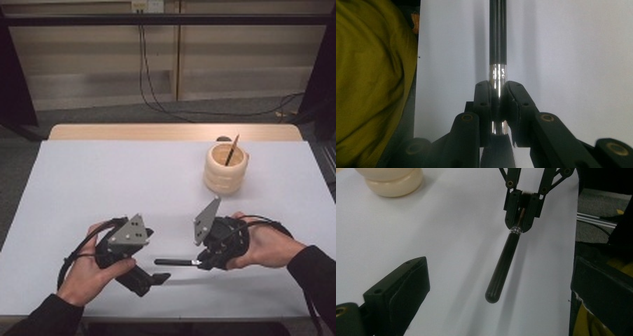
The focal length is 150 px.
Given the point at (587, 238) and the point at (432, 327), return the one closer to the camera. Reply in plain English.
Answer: Comparing the point at (587, 238) and the point at (432, 327), the smaller distance from the camera belongs to the point at (432, 327).
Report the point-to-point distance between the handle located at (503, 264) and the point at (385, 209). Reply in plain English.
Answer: The Euclidean distance from the handle located at (503, 264) to the point at (385, 209) measures 24.9 cm.
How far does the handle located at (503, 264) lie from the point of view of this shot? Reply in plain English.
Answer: Along the camera's viewing axis, the handle located at (503, 264) is 13.8 cm out.
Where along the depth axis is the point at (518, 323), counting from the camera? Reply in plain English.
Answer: From the viewpoint of this photo, the point at (518, 323) is 17.0 cm away.
